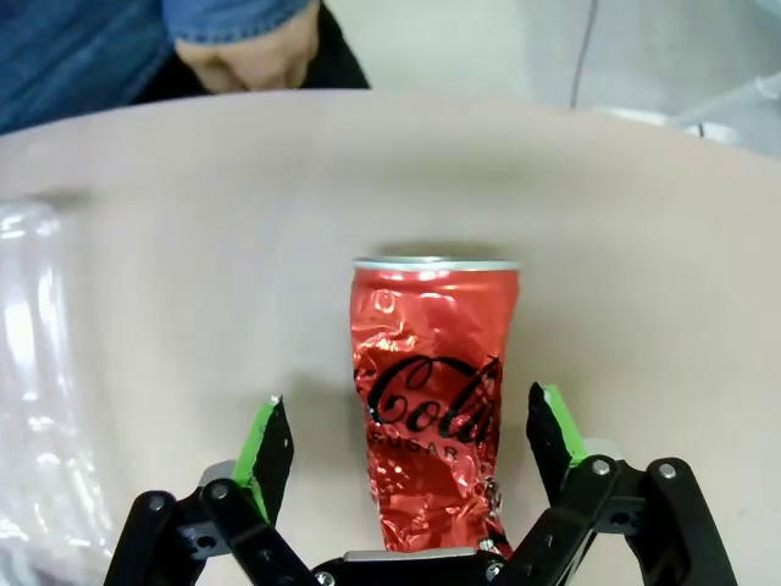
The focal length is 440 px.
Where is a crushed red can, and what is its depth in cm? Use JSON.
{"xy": [430, 316], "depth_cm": 11.9}
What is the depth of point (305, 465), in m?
0.158
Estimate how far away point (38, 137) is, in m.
0.147
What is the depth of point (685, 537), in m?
0.064
